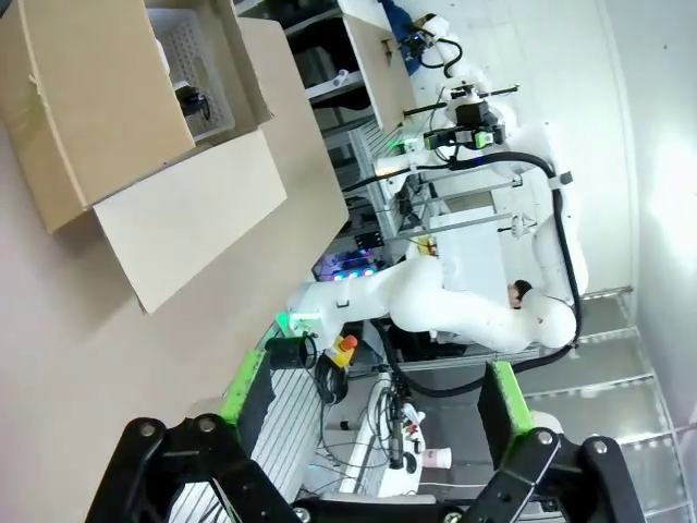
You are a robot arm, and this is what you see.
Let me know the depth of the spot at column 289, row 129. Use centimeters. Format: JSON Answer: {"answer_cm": 95.0}
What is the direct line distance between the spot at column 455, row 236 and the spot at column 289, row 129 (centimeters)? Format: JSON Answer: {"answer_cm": 141.9}
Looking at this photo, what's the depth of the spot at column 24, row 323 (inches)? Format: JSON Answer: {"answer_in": 12.3}
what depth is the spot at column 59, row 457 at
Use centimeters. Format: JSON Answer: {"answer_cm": 30.4}
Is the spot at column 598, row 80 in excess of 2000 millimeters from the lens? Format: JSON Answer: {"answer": true}
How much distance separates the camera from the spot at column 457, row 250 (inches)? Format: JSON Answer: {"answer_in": 84.3}
